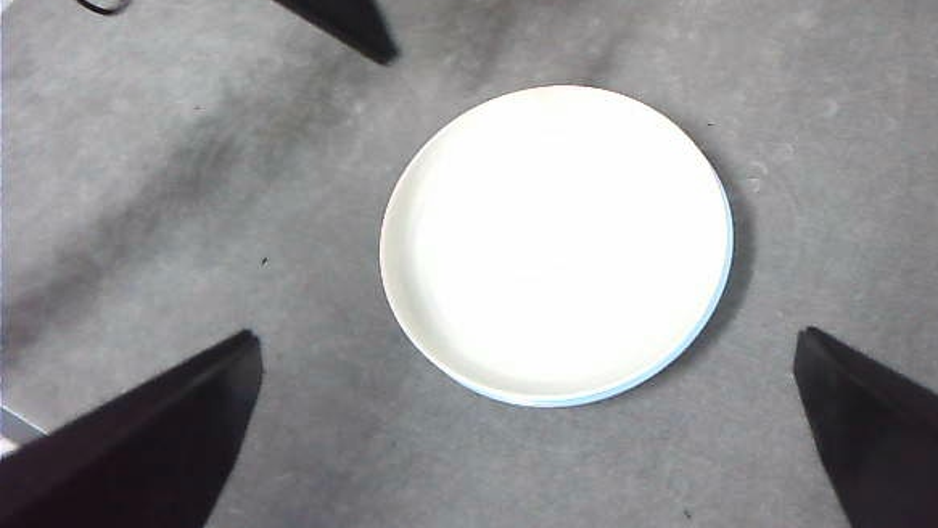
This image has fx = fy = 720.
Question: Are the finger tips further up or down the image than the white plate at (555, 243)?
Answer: The finger tips are further down in the image.

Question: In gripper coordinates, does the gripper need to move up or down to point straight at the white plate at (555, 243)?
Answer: The gripper should go down.

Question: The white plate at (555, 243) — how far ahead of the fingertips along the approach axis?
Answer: Estimated 0.30 meters.

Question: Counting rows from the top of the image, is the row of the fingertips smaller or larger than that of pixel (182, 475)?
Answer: The row number is smaller for the fingertips.

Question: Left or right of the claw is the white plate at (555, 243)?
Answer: I'm going with right.

